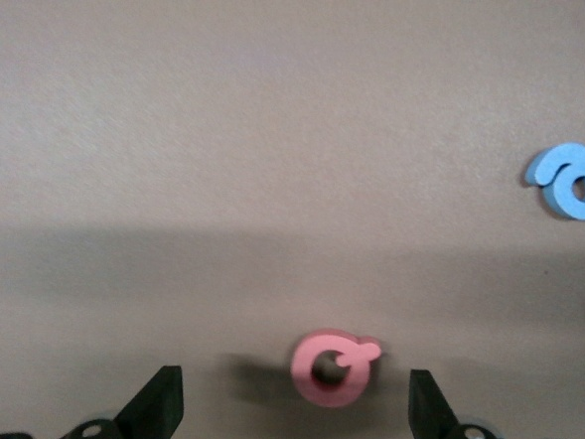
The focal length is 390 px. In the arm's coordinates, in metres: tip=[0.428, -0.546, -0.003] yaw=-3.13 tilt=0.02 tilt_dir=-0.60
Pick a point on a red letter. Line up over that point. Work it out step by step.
Red letter: at (335, 368)
Spot straight below the gripper: (296, 388)
Gap right in the picture ≈ 0.017 m
Gap up in the picture ≈ 0.006 m
Picture right, in the arm's axes = (cos(yaw), sin(yaw)) = (cos(-3.13), sin(-3.13)) = (-1.000, -0.012)
Picture up, in the arm's axes = (-sin(yaw), cos(yaw)) = (0.012, -1.000)
Move = gap right × picture right + gap up × picture up = 0.017 × (-1.000, -0.012) + 0.006 × (0.012, -1.000) = (-0.017, -0.006) m
Goal = tip + move = (0.428, -0.546) + (-0.017, -0.006) = (0.411, -0.552) m
Distance to move = √((-0.017)² + (-0.006)²) = 0.018 m
Already lined up (within 0.02 m)? 0.018 < 0.02, so yes
